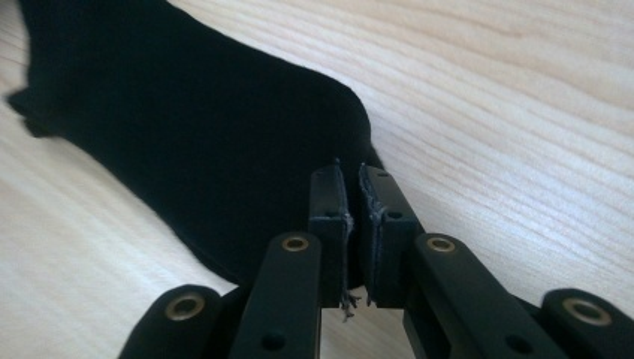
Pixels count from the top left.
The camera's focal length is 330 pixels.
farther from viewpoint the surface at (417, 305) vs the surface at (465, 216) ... the surface at (465, 216)
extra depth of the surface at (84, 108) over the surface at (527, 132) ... 2.5 cm
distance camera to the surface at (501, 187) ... 12.9 cm
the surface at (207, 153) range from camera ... 13.8 cm
